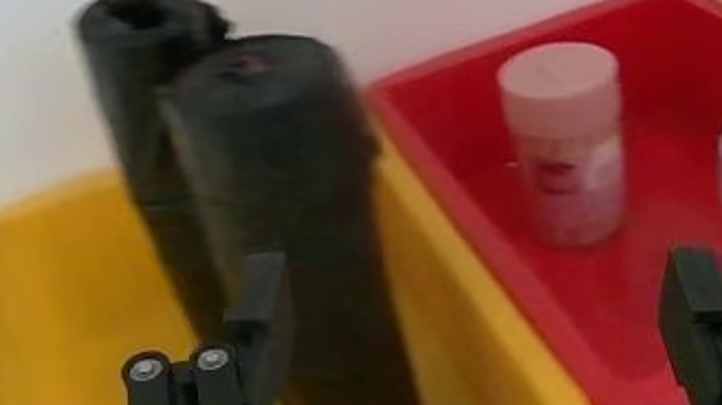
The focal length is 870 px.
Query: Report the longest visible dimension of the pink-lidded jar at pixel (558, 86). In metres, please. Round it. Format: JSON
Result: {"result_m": 0.09}
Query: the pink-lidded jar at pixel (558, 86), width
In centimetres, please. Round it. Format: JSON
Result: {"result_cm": 5}
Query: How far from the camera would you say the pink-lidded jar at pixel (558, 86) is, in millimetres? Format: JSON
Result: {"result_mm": 373}
